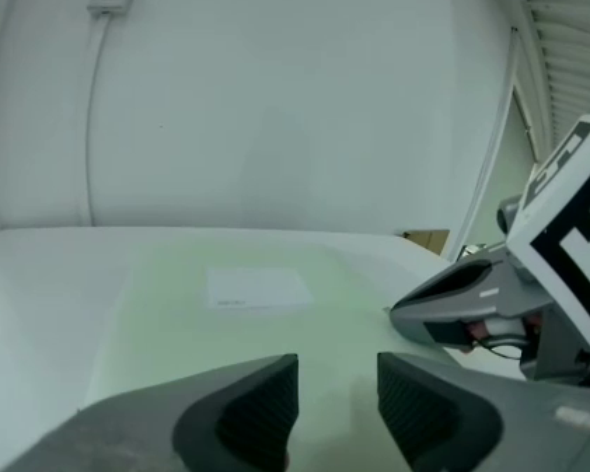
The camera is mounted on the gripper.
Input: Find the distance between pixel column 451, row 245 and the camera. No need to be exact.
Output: 131cm
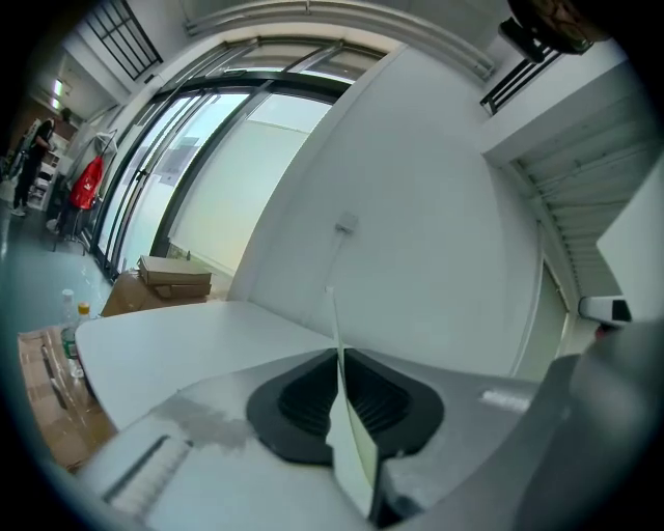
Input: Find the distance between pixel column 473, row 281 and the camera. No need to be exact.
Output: 77cm
